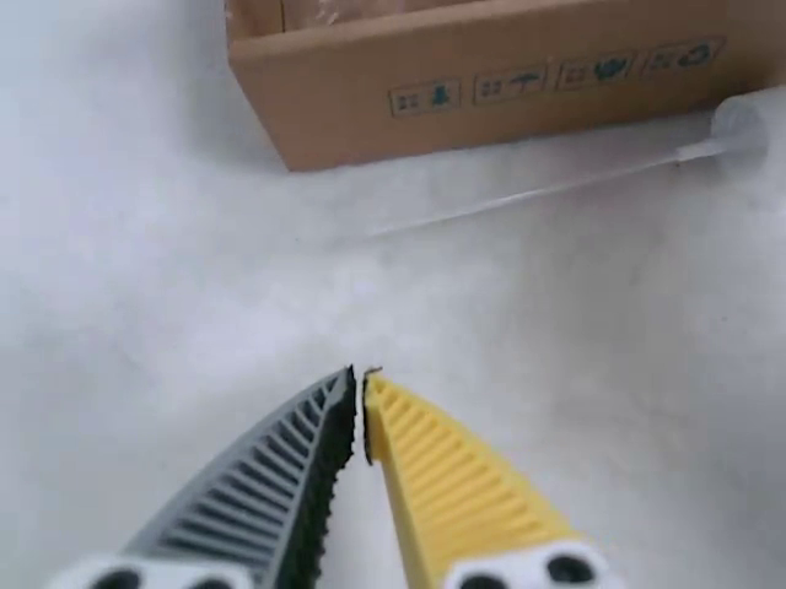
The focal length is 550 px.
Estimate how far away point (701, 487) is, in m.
0.177
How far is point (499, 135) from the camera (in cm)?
21.3
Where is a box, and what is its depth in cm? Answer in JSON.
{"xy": [491, 66], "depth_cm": 17.3}
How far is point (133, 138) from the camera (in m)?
0.249
